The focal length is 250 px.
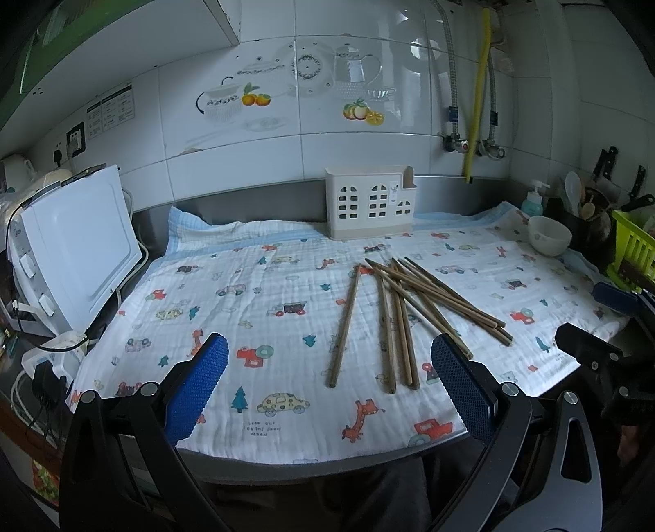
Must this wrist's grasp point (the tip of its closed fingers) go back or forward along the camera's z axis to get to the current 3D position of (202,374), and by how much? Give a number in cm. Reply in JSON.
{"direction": "back", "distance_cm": 4.8}

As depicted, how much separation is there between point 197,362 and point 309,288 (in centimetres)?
30.6

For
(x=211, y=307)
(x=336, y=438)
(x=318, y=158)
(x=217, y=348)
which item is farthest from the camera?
(x=318, y=158)

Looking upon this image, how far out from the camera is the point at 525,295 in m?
0.330

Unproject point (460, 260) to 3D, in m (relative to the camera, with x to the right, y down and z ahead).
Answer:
(0.248, -0.007, 0.436)

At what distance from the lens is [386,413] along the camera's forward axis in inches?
8.14

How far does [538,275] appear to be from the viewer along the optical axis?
1.226 feet

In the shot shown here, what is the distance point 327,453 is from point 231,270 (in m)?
0.355

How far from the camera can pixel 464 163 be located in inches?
23.55

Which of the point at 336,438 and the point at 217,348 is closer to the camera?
the point at 217,348

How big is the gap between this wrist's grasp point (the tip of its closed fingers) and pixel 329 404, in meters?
0.136

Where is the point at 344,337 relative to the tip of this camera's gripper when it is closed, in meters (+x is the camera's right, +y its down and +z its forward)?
(0.017, 0.053, 0.164)

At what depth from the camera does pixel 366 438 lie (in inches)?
7.29

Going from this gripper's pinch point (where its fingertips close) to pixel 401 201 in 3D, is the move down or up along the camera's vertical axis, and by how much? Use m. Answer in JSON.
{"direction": "up", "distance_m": 0.166}

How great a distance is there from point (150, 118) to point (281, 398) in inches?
24.99

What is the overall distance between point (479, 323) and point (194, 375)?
1.101 feet

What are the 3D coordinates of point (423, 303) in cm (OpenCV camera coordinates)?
(13.4, 5.7, 34.2)

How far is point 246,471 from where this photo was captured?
0.157m

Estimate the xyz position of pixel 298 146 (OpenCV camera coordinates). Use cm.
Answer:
(-7.2, -26.5, 52.3)

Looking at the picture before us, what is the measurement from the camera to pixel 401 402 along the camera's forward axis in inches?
8.48

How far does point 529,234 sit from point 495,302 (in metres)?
0.292

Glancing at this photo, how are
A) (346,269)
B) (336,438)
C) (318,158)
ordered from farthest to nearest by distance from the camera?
(318,158)
(346,269)
(336,438)

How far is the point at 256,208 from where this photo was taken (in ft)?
1.828

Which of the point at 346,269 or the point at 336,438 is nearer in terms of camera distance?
the point at 336,438

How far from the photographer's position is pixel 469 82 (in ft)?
1.566

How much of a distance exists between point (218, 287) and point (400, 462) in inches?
14.43

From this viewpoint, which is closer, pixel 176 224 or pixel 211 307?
pixel 211 307
